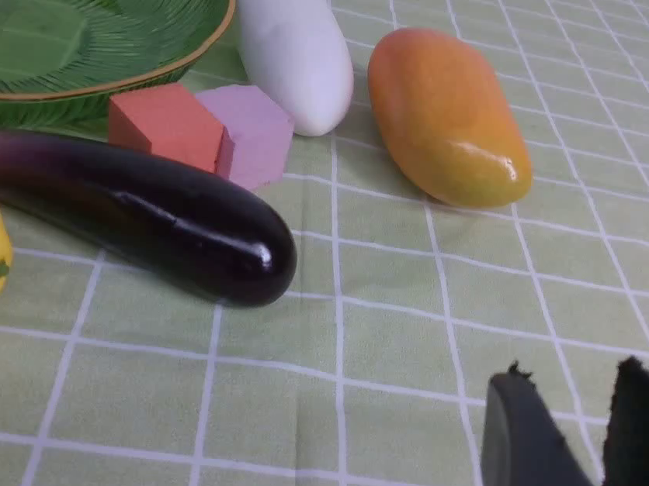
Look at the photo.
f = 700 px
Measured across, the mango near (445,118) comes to 6 cm.
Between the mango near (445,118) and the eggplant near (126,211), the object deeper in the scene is the mango.
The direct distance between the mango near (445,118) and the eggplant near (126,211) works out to 15 cm.
